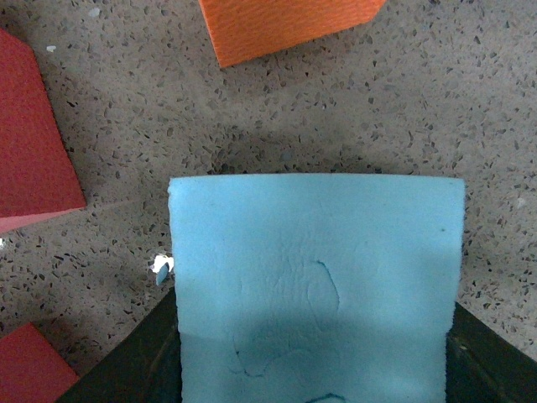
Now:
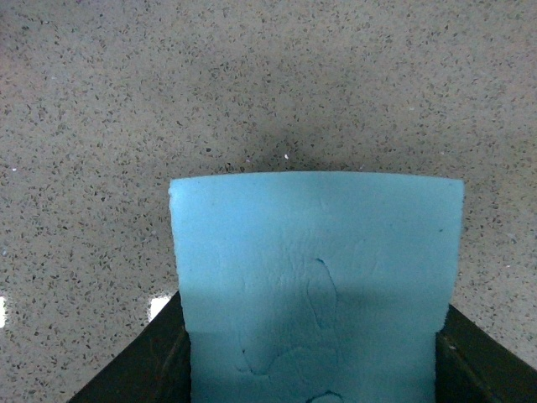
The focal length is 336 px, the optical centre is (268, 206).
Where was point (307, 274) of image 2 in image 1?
moved
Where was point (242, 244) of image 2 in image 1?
moved
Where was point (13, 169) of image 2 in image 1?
hidden
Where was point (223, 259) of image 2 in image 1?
moved
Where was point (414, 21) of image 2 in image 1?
out of view
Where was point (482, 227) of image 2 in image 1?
out of view
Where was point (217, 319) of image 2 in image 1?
moved
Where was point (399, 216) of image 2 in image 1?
moved
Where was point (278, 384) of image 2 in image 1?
moved
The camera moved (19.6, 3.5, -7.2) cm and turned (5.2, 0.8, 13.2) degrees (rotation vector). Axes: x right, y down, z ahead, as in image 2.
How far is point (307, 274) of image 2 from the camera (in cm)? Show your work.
In image 1: it moved, so can't triangulate
Depth by eye ≈ 6.8 cm
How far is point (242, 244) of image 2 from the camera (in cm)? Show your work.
In image 1: it moved, so can't triangulate
Depth by eye ≈ 6.8 cm
